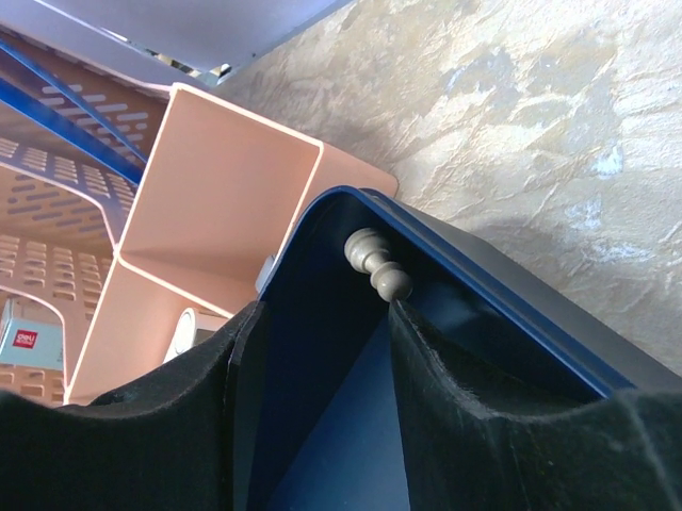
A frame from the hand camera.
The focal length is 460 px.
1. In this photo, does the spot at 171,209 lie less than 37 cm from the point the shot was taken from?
yes
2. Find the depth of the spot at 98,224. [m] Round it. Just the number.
0.44
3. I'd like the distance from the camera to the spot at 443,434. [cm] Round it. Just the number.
8
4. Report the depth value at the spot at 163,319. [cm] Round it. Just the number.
23
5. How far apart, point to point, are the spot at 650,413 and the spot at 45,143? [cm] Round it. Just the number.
45
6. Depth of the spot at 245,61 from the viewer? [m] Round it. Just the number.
0.44
